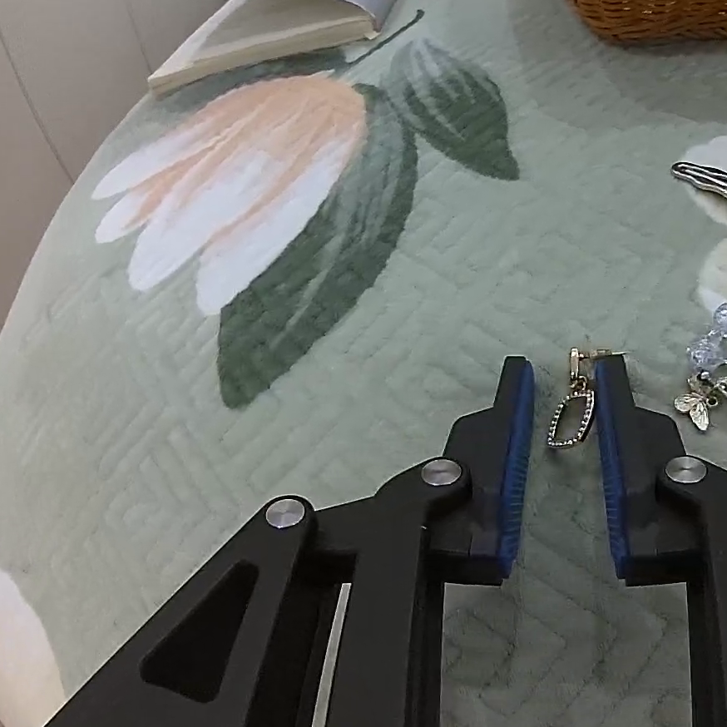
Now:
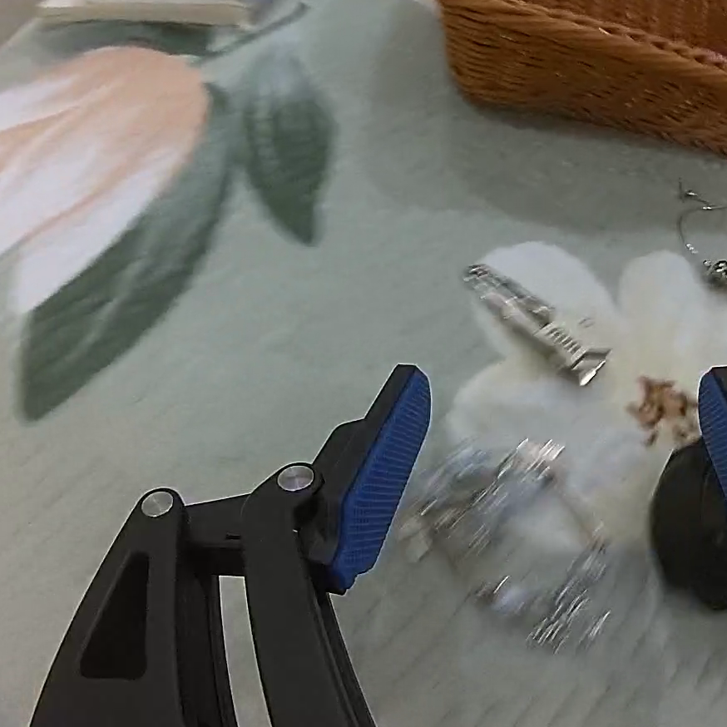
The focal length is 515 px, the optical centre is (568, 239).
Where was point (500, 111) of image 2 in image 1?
[646, 46]
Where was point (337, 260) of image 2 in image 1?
[549, 186]
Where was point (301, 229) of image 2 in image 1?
[503, 169]
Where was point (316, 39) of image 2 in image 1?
[447, 30]
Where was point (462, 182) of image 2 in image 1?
[638, 104]
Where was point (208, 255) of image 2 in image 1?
[413, 210]
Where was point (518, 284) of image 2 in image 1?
[723, 170]
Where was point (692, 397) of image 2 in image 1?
out of view
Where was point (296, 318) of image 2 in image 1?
[524, 239]
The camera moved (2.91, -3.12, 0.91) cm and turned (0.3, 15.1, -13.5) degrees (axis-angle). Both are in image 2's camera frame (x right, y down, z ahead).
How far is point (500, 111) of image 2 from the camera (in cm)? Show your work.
Match in image 1: (646, 46)
Lens distortion: too large to triangulate
Depth ~ 24.6 cm
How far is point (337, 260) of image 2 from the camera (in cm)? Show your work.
Match in image 1: (549, 186)
Lens distortion: too large to triangulate
Depth ~ 15.9 cm
